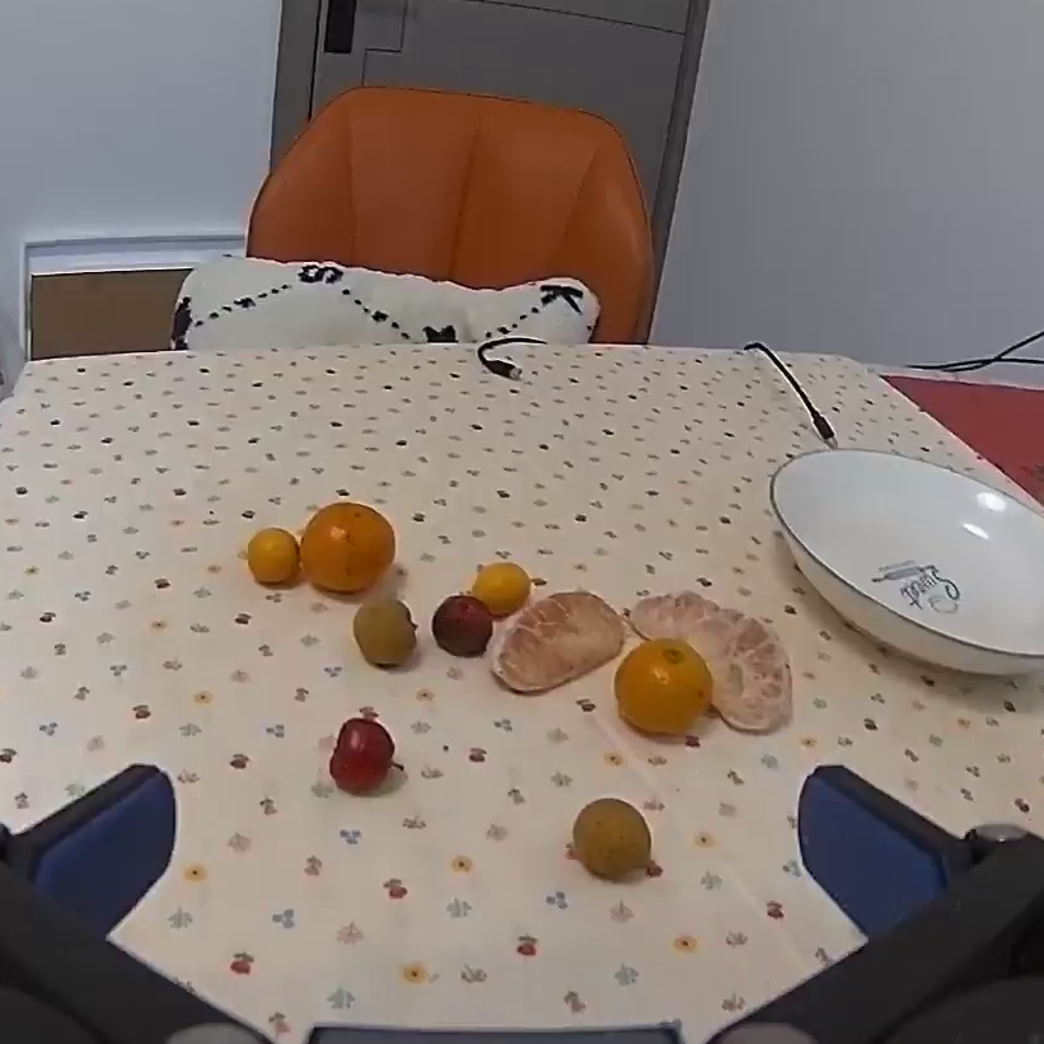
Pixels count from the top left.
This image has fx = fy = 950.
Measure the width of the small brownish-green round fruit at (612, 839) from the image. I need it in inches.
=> About 1.0 in.
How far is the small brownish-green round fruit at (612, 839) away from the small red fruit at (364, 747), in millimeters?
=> About 92 mm apart.
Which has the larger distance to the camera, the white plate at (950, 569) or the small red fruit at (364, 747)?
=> That would be the white plate.
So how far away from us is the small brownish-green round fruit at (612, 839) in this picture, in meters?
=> Looks like 0.304 m.
